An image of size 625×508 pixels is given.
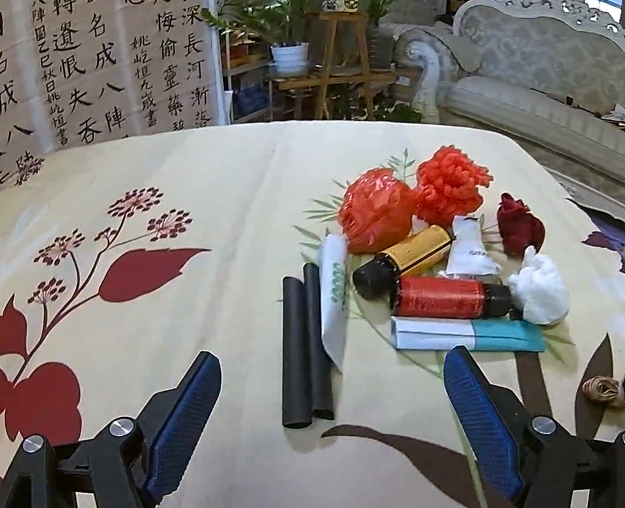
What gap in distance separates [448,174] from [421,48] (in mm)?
1693

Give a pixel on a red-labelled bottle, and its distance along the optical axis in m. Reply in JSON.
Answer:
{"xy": [441, 296], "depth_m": 0.178}

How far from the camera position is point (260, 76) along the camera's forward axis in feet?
4.861

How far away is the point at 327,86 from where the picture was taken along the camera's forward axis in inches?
51.98

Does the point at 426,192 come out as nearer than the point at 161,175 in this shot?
Yes

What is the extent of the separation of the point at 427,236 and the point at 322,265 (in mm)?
71

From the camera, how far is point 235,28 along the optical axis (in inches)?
45.79

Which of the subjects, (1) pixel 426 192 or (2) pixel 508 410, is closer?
(2) pixel 508 410

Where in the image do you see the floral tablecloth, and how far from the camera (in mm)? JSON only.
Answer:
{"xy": [112, 204], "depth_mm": 303}

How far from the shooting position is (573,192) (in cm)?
133.3

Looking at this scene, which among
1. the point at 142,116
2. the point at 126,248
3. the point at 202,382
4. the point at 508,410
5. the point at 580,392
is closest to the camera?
the point at 508,410

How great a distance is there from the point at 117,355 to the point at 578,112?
6.215 feet

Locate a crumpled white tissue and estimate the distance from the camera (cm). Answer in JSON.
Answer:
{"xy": [541, 284], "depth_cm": 16.3}

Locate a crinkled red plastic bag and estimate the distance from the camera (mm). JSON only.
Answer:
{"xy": [375, 208], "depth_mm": 218}

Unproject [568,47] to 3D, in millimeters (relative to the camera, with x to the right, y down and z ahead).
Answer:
(1546, -1308, 1400)

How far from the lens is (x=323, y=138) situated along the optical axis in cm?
39.9

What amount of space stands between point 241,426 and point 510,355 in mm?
150

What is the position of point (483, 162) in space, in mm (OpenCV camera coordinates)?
(194, -106, 351)

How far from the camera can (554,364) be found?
15.8 centimetres

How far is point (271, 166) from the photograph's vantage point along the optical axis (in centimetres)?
34.2

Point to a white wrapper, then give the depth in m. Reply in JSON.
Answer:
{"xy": [332, 301], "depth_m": 0.181}

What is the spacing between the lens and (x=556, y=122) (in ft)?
4.028

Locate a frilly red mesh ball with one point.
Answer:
(451,180)
